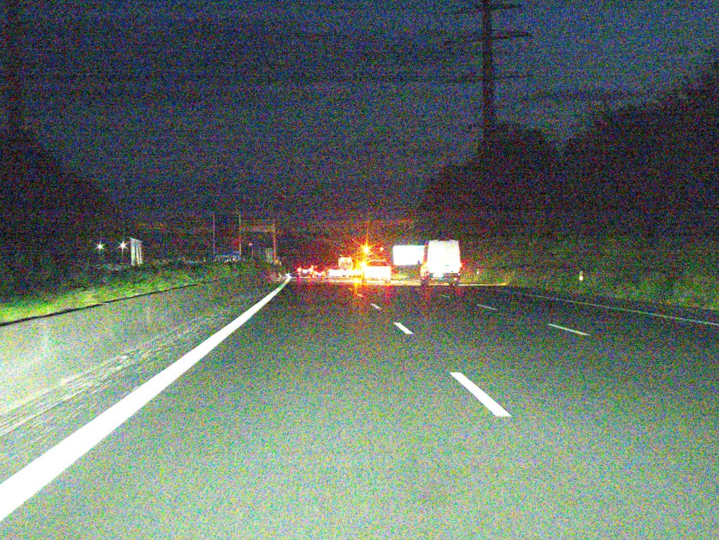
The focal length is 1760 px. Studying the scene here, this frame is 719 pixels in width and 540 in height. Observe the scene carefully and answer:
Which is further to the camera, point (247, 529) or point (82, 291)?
point (82, 291)

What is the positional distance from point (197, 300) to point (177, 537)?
30.6 metres

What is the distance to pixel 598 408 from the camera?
1772 cm

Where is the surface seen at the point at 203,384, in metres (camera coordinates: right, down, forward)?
(-1.83, 1.33, 20.69)

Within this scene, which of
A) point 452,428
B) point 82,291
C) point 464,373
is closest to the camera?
point 452,428

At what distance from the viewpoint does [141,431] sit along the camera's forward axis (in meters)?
15.2

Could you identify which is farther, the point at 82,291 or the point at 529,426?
the point at 82,291

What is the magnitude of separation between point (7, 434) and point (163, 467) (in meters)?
2.82

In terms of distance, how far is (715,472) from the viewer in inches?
496

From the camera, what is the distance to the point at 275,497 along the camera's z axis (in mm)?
11248

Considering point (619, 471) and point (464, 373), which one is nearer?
point (619, 471)

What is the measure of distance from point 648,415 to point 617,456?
11.1 feet

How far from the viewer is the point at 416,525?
33.1 ft

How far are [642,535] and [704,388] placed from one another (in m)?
10.8

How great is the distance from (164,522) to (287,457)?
335 centimetres

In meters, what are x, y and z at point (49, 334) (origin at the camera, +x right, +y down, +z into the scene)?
(-3.49, 0.73, 19.87)

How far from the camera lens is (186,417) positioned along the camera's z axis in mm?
16685

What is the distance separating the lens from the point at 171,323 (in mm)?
33136

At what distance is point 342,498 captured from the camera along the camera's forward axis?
11.1 m

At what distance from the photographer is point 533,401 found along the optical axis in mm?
18410

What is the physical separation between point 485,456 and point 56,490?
11.5 ft

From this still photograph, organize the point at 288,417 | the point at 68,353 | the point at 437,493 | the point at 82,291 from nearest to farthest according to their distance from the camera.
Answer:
1. the point at 437,493
2. the point at 288,417
3. the point at 68,353
4. the point at 82,291

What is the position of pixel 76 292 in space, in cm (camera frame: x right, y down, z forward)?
(-402, 32, 2505)
